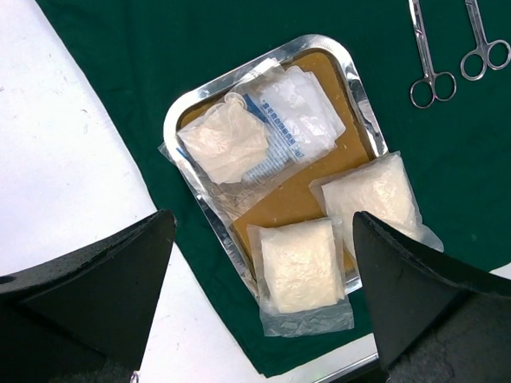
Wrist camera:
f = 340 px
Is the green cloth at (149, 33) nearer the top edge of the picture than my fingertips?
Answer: Yes.
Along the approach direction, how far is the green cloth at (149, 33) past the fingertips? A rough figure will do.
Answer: Something like 21 centimeters.
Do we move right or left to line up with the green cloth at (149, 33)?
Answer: Left, no doubt.
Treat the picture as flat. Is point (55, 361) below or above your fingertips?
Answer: In the picture, point (55, 361) is below the fingertips.
